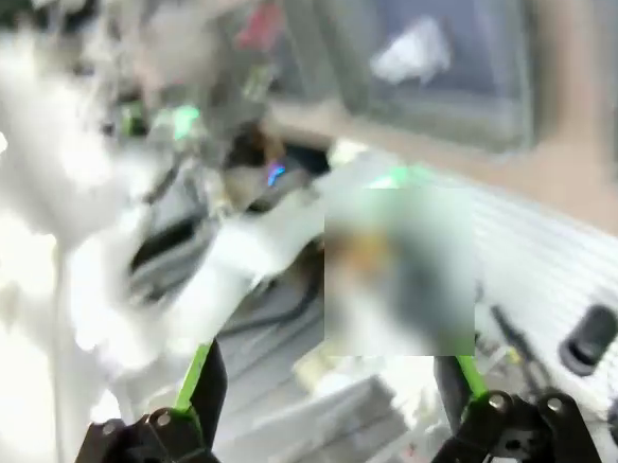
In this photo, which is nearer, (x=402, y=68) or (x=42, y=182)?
(x=402, y=68)

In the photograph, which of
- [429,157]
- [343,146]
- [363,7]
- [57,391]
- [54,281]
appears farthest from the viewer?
[54,281]

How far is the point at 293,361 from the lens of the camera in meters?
3.511

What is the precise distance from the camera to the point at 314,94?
22.52 inches

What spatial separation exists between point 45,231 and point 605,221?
465.2cm

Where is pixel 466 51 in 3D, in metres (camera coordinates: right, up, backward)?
(0.171, 0.199, -0.369)

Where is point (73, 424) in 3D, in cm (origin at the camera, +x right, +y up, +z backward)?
(-160.1, -128.0, -204.1)

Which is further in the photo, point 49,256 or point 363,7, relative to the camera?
point 49,256

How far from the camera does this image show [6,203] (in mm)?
2947

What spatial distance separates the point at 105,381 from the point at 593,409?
3.538 metres

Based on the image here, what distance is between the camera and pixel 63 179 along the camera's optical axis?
4355mm

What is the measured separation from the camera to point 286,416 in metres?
3.052

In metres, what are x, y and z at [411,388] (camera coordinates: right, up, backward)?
(0.305, -0.464, -1.059)

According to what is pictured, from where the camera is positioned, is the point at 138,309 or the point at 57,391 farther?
the point at 57,391

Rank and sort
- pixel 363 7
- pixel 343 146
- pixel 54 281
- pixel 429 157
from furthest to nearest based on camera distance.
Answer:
pixel 54 281
pixel 343 146
pixel 429 157
pixel 363 7

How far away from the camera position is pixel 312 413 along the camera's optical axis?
3.050 metres

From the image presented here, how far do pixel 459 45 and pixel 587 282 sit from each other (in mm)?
448

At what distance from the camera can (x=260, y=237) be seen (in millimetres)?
746

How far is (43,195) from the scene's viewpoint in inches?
162.08

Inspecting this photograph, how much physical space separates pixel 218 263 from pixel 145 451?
748mm

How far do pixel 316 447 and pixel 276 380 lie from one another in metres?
0.764

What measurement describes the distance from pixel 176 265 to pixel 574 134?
511.4 cm

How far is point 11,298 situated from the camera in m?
2.242
